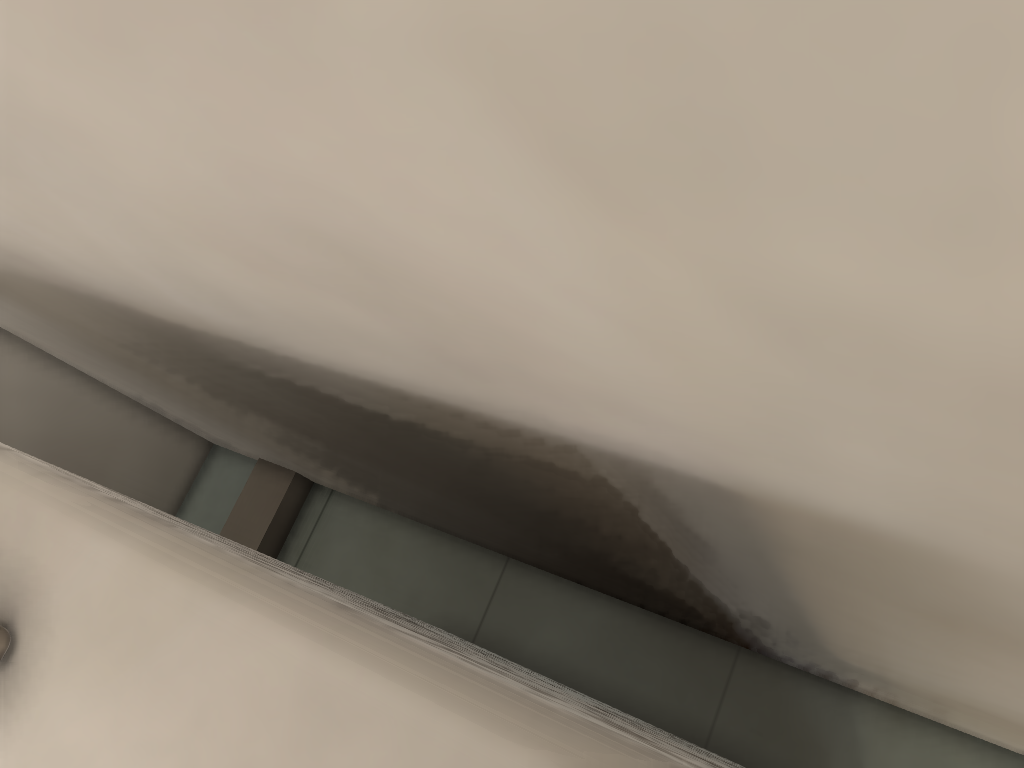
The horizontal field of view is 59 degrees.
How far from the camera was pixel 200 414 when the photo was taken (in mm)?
1428

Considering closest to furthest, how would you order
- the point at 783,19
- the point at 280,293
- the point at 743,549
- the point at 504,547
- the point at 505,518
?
the point at 783,19 < the point at 280,293 < the point at 743,549 < the point at 505,518 < the point at 504,547

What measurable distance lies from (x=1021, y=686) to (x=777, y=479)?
0.408 meters

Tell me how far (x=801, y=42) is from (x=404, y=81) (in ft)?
0.396

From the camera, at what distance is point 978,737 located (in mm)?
1139

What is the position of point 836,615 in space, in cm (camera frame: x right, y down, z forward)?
(27.5, 19.6, 76.5)

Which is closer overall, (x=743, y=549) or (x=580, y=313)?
(x=580, y=313)

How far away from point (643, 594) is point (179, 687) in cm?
78.4

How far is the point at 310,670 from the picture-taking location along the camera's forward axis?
49.1cm

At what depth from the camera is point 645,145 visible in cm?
24.3

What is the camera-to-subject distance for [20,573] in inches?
24.03

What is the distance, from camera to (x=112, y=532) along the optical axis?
1.957 ft

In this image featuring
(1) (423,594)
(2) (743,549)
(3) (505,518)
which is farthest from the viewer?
(1) (423,594)

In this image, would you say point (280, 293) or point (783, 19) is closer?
point (783, 19)

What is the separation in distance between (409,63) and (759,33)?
10.5 cm

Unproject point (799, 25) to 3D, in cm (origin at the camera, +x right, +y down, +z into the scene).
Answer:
(5.8, -7.2, 18.2)

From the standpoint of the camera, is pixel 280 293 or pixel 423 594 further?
pixel 423 594

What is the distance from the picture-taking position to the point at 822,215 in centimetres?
23.9

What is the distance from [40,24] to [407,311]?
0.205 m

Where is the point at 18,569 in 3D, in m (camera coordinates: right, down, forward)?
(-0.335, 0.126, 0.613)

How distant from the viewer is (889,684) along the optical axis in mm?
1025

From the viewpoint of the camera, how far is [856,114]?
0.199m

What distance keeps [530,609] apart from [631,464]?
932mm
